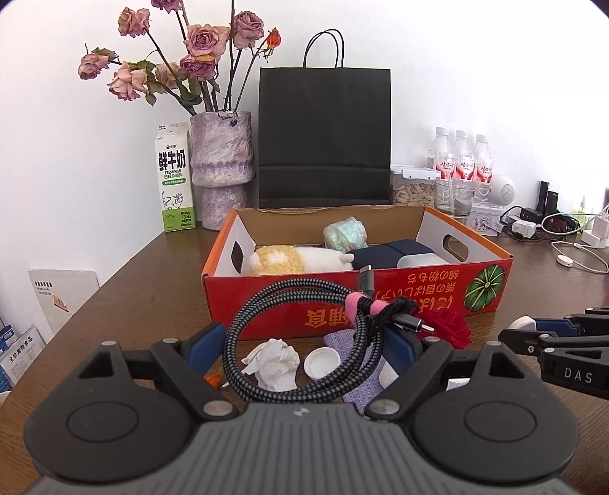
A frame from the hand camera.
Can you measure the spot at pixel (179, 310) to the spot at pixel (447, 49)? In cm, please.
79.7 cm
Could you estimate how far the spot at pixel (515, 371) is from the camera? In cm, please.
6.8 cm
From the camera, how far is the spot at pixel (439, 44)? In cm, please.
49.9 cm
What depth would a depth sensor at the camera report for the spot at pixel (318, 322)? In cm, please.
25.7 cm
What is the distance between the spot at pixel (318, 322) and the spot at pixel (515, 371), measured point to point? In cm, please.
19.9 cm
